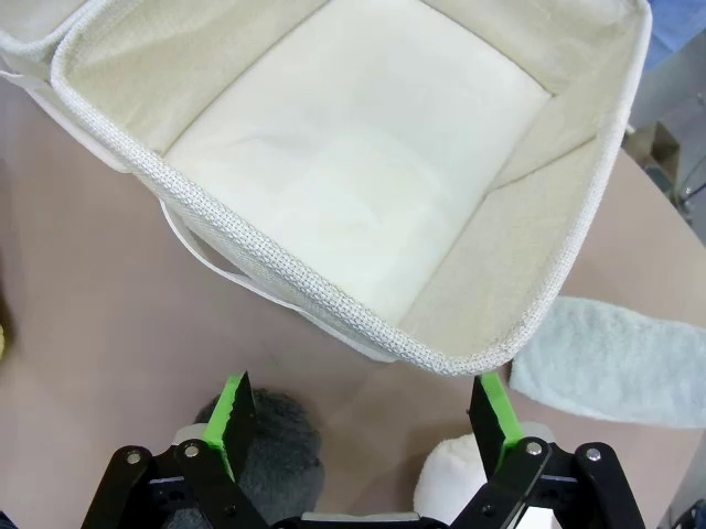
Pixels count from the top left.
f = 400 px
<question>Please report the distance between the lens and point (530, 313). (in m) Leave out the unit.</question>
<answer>0.121</answer>
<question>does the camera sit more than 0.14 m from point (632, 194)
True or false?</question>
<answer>True</answer>
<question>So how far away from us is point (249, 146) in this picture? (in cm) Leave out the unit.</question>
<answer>26.3</answer>
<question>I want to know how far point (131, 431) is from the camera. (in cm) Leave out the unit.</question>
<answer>22.5</answer>
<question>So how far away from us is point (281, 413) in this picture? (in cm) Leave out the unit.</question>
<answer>23.1</answer>
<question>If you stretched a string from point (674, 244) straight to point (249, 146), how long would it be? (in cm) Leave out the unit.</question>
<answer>39.9</answer>
